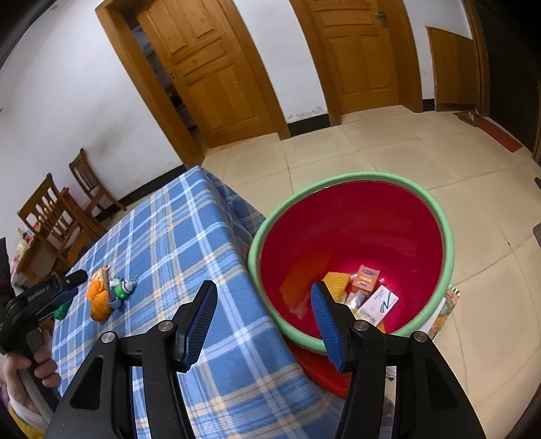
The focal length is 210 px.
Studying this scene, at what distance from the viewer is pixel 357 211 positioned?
0.31m

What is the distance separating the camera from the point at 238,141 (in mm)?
1911

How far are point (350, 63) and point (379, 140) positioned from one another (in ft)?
2.66

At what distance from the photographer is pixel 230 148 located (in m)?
1.88

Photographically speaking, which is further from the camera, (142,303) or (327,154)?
(327,154)

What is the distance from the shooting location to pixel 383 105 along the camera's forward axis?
150.5cm

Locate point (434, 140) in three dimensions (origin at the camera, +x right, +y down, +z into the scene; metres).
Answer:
(1.195, -0.646, 1.016)

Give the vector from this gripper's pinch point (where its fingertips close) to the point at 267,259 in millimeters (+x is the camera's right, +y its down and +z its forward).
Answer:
(1, 1, 146)

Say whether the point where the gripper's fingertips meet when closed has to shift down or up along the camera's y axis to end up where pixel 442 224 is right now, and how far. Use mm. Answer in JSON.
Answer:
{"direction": "up", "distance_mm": 44}

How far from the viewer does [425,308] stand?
5.37 inches

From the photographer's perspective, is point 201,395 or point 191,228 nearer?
point 201,395

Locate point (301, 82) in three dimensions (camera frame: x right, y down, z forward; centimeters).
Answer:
(26.5, -110.4, 124.5)

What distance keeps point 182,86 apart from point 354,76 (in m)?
1.57

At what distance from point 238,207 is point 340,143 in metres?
1.12

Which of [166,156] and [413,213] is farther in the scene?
[166,156]

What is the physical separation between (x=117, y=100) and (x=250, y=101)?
47.23 inches

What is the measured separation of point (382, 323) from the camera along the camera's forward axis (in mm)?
318

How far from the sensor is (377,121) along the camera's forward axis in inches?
54.21

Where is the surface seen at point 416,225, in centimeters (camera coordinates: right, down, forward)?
(20.5, -0.8, 23.1)

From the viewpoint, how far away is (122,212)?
1.98 m

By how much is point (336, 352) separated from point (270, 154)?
1.57 meters

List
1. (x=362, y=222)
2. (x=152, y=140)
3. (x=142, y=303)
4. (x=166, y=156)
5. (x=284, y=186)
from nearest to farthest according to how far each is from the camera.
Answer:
(x=142, y=303) → (x=362, y=222) → (x=284, y=186) → (x=152, y=140) → (x=166, y=156)

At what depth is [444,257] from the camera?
0.491 ft

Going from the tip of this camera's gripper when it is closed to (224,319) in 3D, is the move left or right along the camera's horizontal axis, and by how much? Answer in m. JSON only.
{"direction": "left", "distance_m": 0.039}

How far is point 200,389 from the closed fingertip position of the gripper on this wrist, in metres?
0.12

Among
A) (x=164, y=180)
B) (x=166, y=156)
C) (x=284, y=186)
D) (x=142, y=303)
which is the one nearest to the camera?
(x=142, y=303)

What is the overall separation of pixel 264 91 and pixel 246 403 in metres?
1.68
